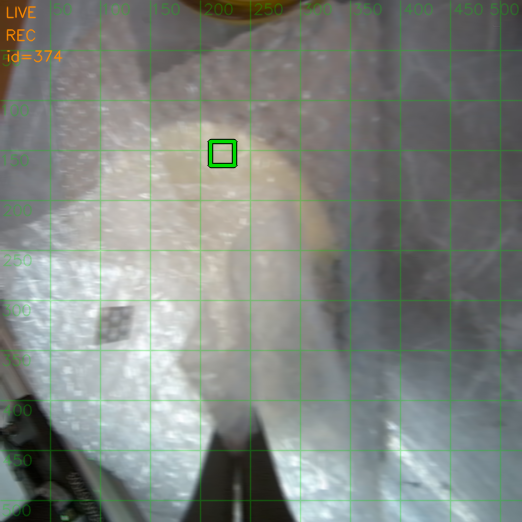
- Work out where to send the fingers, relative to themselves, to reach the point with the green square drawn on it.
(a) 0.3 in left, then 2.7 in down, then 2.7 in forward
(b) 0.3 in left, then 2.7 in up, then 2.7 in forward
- (b)
